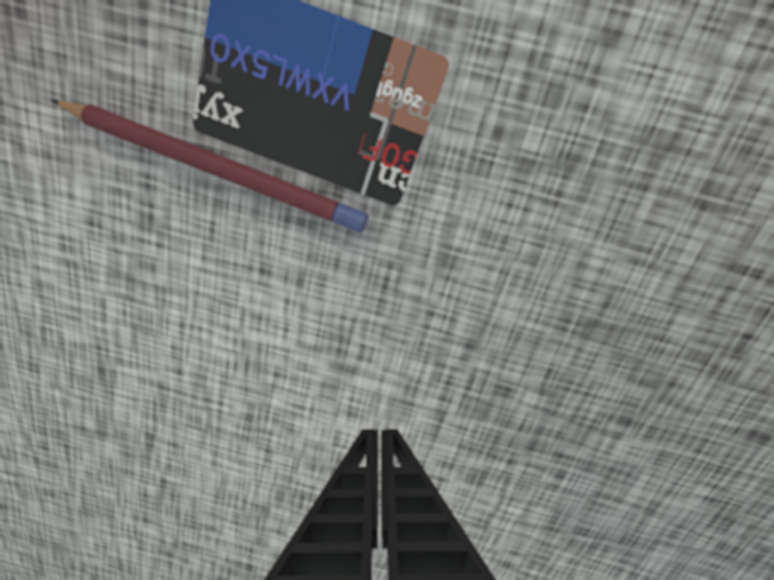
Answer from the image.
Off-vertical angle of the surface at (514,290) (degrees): 90 degrees
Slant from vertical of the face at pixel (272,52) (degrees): 90 degrees
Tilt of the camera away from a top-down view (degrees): 23 degrees
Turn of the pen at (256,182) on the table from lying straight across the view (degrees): 20 degrees
